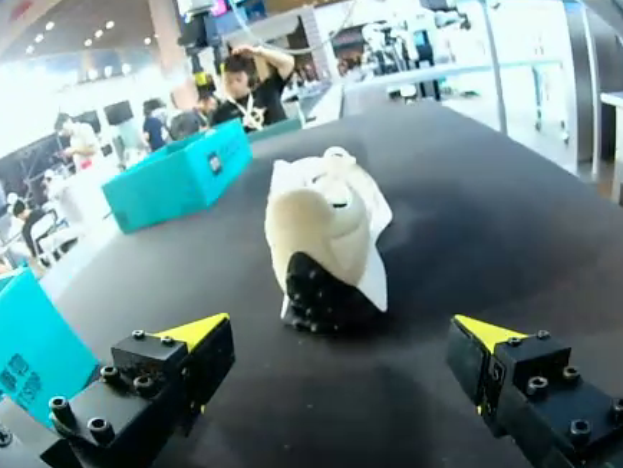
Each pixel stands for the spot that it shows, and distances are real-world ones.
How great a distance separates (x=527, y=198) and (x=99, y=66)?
739.9 centimetres

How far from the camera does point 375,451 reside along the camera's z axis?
0.484 ft

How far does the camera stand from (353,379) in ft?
0.660

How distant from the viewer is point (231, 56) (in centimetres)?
159.9

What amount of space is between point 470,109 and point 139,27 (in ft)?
23.536

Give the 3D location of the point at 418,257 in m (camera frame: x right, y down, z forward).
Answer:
(0.108, 0.025, 0.295)

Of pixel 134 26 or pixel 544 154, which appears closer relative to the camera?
pixel 544 154

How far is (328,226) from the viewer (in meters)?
0.211

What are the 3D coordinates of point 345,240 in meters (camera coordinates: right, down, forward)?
(0.024, 0.005, 0.220)

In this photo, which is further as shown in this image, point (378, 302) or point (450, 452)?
point (378, 302)

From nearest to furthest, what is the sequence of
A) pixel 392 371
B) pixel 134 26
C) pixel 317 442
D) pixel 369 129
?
pixel 317 442 < pixel 392 371 < pixel 369 129 < pixel 134 26

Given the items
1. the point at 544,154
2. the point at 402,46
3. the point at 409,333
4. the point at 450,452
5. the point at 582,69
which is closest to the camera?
the point at 450,452

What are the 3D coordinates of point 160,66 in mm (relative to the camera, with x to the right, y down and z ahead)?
(-3649, -3738, 5657)

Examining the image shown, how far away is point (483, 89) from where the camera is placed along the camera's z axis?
11.724 feet

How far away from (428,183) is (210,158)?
0.491 meters

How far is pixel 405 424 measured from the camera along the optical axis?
0.517 feet

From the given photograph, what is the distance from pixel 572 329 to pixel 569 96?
2271 mm

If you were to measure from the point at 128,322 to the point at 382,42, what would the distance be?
2950mm

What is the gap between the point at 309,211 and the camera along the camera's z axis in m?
0.206

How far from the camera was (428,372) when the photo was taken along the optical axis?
0.605ft

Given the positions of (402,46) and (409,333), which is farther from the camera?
(402,46)

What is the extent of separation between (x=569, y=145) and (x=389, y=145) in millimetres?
2270

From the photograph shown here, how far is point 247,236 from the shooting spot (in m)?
0.462
